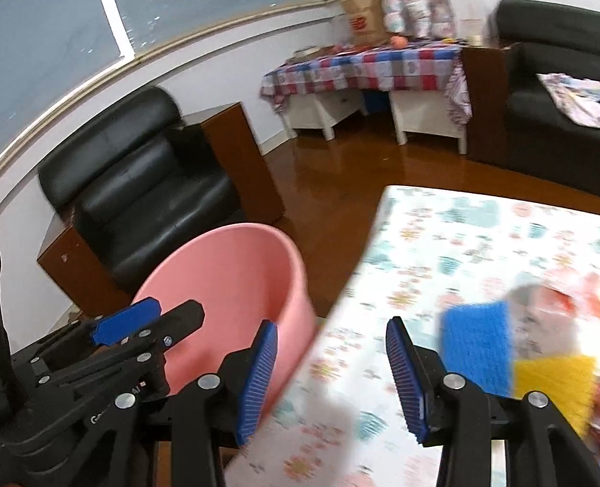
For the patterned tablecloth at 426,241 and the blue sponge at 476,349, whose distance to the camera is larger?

patterned tablecloth

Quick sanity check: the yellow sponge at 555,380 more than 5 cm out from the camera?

yes

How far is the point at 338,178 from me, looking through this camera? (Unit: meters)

1.436

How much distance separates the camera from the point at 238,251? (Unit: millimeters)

376

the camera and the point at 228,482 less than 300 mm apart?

yes

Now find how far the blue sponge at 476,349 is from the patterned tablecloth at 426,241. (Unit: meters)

0.135

